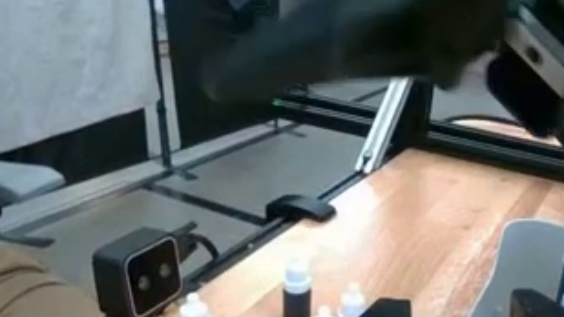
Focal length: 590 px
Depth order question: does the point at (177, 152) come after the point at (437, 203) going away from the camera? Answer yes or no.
yes

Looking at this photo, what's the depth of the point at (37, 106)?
7.5 ft

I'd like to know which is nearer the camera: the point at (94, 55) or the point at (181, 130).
the point at (94, 55)

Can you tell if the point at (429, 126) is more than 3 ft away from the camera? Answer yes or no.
no

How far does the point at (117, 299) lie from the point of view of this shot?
1.3 ft

